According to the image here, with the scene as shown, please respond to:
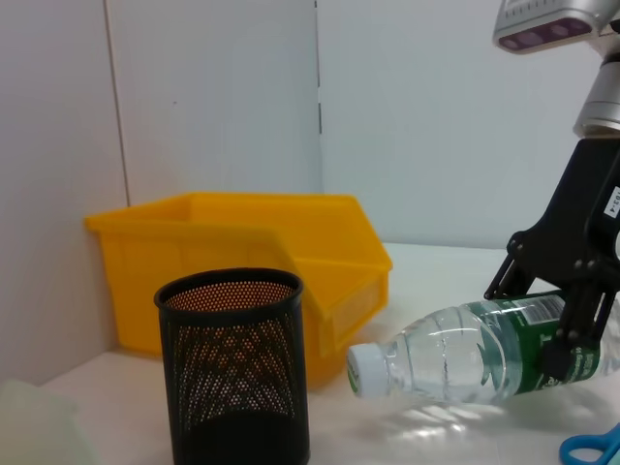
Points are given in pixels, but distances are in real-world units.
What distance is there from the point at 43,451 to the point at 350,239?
0.901 ft

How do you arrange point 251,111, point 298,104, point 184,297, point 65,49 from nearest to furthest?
1. point 184,297
2. point 65,49
3. point 251,111
4. point 298,104

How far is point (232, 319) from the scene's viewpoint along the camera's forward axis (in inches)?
11.30

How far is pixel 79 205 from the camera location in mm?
479

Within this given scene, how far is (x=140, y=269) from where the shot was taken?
1.553ft

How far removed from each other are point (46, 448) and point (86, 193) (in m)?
0.205

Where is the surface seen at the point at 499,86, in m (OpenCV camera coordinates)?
(0.244, -0.185, 0.740)

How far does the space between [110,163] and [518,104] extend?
1.632ft

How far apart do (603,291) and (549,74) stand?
47.0 cm

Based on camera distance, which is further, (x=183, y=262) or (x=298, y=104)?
(x=298, y=104)

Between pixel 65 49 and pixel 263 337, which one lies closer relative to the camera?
pixel 263 337

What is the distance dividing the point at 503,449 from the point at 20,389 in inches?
13.23

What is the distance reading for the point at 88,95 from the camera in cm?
48.1

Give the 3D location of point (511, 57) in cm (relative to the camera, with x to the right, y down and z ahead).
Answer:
(25.3, -21.7, 72.7)

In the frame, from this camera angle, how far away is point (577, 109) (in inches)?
27.86

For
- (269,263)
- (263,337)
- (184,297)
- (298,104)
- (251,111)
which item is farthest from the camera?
(298,104)

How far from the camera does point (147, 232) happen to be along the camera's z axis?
456 mm

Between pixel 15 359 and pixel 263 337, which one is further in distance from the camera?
pixel 15 359

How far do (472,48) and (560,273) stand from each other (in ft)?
1.611

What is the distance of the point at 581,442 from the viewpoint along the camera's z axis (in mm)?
336

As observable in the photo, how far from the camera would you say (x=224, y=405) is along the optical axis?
0.301 m

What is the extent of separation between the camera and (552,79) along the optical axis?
2.340 feet

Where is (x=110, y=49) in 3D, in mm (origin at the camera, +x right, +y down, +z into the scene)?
(-161, -155, 499)
